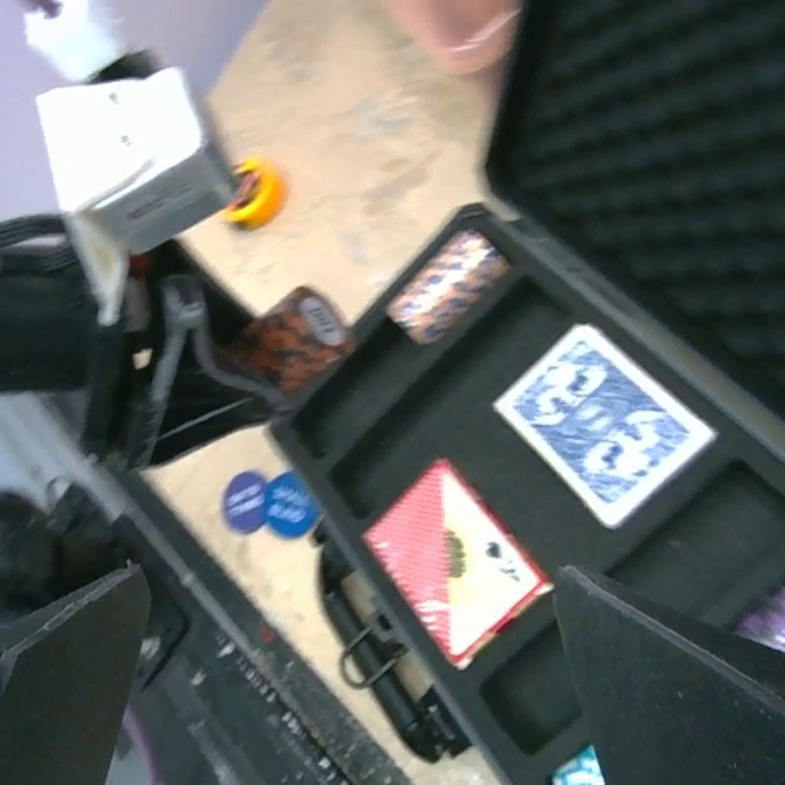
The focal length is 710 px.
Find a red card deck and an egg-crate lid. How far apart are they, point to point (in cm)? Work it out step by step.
Red card deck: pixel (468, 579), depth ~ 37.4 cm
Egg-crate lid: pixel (776, 154), depth ~ 30.4 cm
Difference across the image ~ 23.5 cm
Depth difference = 37.4 - 30.4 = 7.0 cm
Distance = sqrt(difference across the image**2 + depth difference**2) = sqrt(23.5**2 + 7.0**2) = 24.5 cm
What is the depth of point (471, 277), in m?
0.424
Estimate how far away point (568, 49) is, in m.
0.376
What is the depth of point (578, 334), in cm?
38.4
